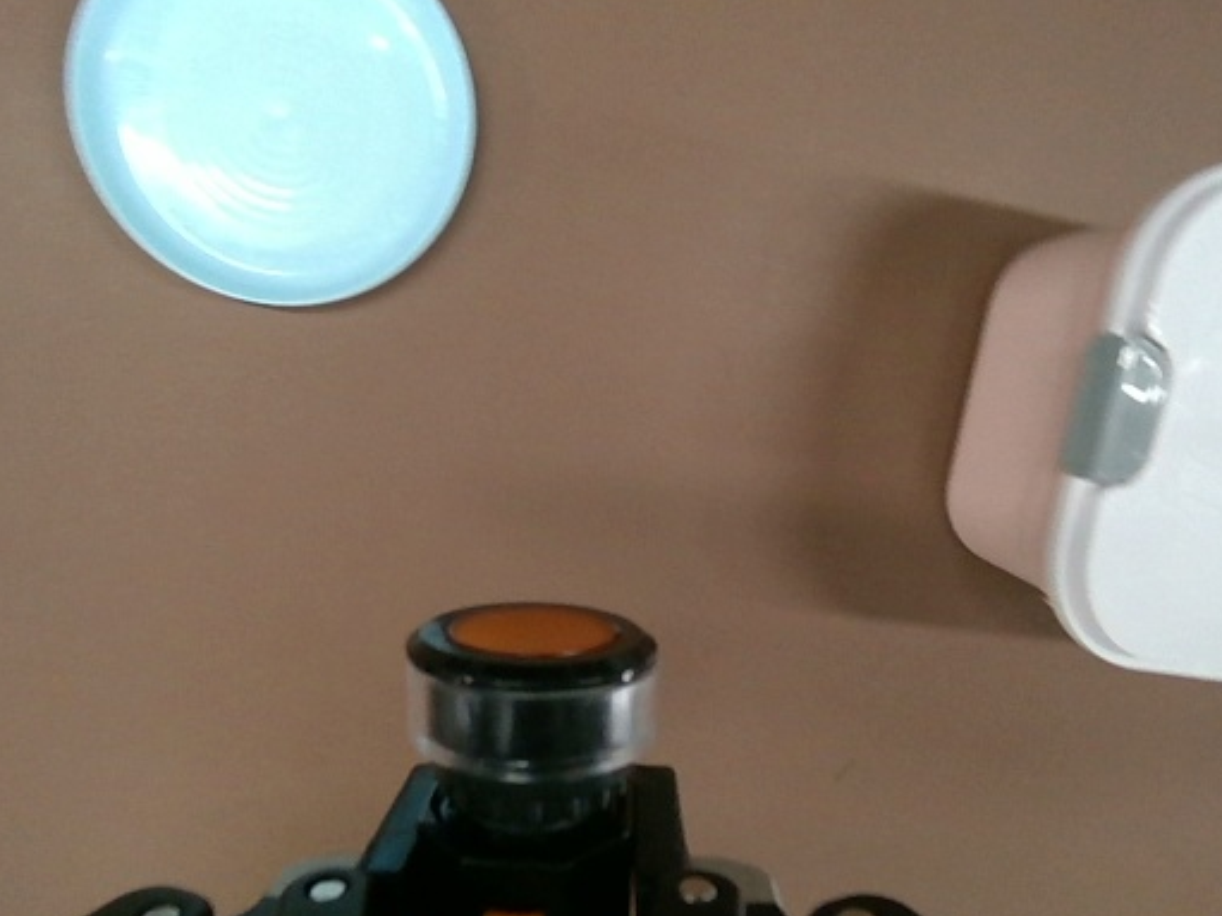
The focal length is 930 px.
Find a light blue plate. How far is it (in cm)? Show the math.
Location: (271, 101)
Edges: (68, 111), (474, 111)
Span in pixels = 474 − 68 = 406 px
Actual span ≈ 18.8 cm
Distance from the camera = focal length × actual span / span in pixels = 930 × 18.8 / 406 = 43.1 cm
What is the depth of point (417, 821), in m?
0.139
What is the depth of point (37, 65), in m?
0.434
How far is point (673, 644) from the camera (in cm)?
55.4
